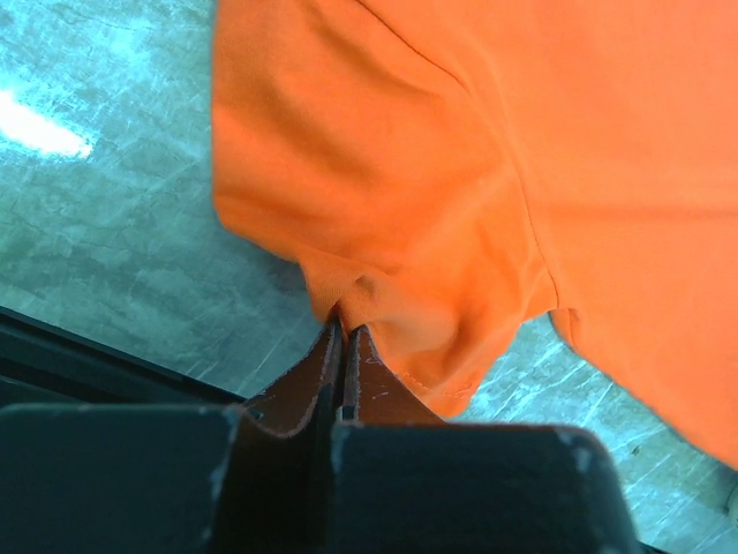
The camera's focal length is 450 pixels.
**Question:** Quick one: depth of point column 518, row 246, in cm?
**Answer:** ~20.6 cm.

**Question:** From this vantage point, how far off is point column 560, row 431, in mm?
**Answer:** ~33 mm.

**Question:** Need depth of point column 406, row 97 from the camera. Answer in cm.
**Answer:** ~16.1 cm.

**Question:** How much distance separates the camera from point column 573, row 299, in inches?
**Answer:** ~9.5 in.

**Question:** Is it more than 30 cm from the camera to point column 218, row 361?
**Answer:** No.

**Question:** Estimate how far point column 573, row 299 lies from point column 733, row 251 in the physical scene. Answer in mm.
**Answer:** ~138 mm.

